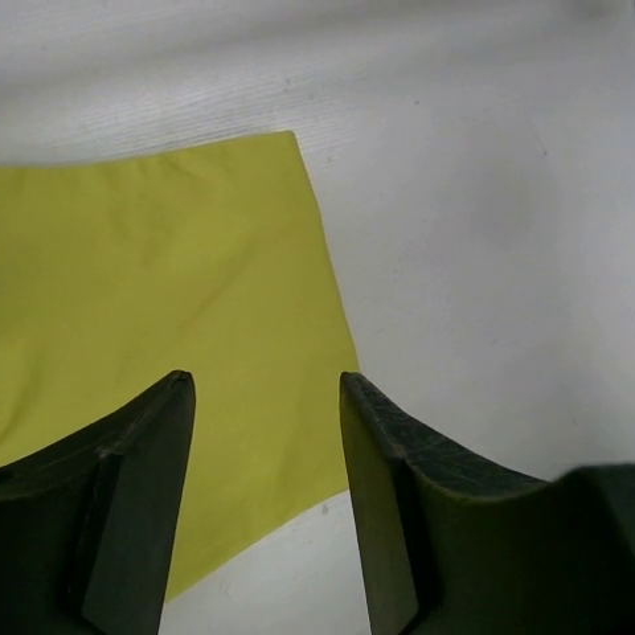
### Relative to the gripper, is the fabric seen at (31, 296) on the left? Answer yes or no.
Yes

### remaining TCP advance to the fabric seen at (31, 296)? (Unit: cm)
10.9

